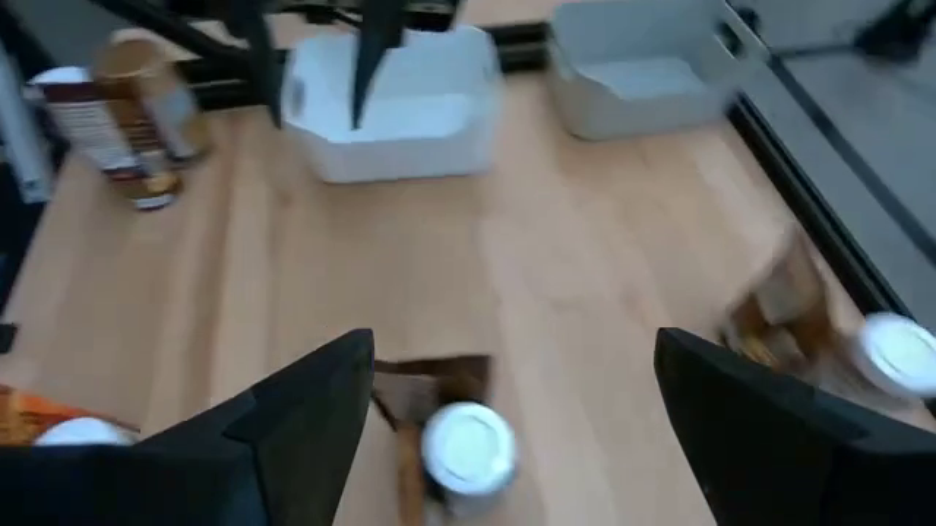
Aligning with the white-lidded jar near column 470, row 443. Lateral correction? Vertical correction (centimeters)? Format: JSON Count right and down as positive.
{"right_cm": -1.1, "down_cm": 11.3}
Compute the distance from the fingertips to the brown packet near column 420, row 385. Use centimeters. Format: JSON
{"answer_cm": 15.5}
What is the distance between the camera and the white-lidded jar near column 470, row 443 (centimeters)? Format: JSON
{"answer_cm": 24.0}
